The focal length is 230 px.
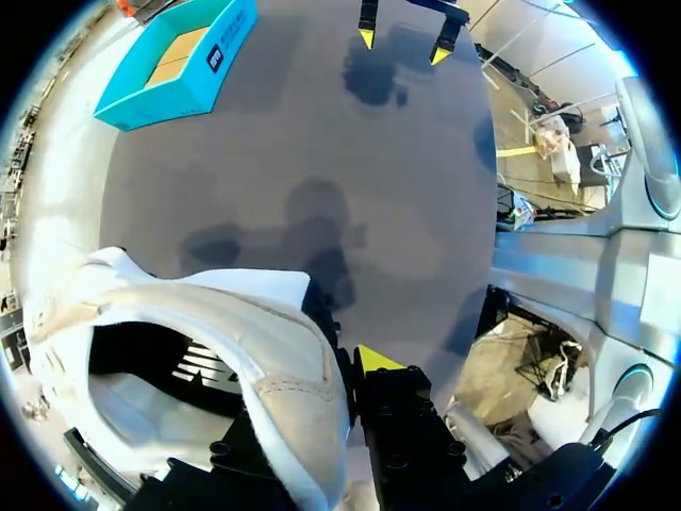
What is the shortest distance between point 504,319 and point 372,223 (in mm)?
1017

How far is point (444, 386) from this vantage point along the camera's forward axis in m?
0.454

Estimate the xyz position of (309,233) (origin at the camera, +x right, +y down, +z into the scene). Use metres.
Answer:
(-0.051, -0.046, 0.383)

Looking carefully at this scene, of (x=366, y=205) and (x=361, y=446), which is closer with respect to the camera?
(x=366, y=205)

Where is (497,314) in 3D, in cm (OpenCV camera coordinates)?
(81.5, 27.7, 92.5)

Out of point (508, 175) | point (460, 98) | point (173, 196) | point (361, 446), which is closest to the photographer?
point (173, 196)

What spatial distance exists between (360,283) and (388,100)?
375 millimetres

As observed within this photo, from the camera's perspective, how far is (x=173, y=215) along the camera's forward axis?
1.156 feet

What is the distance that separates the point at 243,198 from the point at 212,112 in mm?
217

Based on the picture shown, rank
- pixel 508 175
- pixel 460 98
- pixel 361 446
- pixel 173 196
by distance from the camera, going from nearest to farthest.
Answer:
pixel 173 196, pixel 460 98, pixel 361 446, pixel 508 175

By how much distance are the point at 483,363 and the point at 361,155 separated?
1792 mm

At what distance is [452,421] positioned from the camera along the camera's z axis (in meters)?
1.266

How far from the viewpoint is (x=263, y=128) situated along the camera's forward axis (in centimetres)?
35.2

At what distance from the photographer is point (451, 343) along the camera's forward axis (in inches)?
17.27

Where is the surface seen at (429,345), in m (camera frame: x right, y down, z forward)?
(0.194, 0.182, 0.433)

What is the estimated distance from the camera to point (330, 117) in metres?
0.361

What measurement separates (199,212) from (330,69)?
39.5cm

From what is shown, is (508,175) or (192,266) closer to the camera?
(192,266)

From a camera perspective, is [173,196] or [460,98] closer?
[173,196]

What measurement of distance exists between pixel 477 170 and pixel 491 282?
586mm

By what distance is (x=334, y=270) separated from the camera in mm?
395

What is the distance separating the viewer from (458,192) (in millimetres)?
401

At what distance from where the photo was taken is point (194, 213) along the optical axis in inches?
14.06
